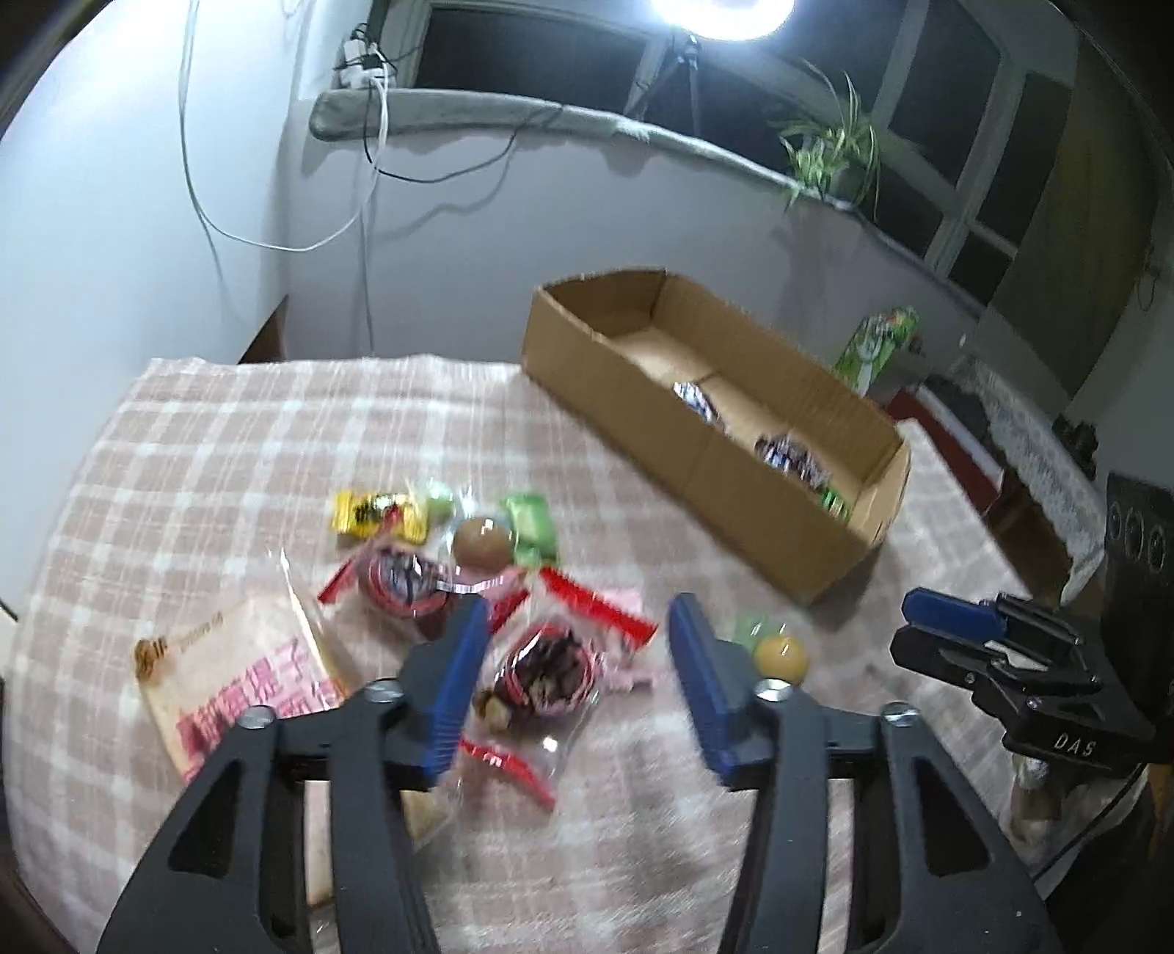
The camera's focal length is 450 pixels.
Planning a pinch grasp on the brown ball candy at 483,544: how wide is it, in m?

0.027 m.

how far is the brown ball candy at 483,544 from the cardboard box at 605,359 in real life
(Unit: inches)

4.9 in.

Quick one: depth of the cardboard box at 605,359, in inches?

9.7 in.

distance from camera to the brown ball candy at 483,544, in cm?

19.4 cm.

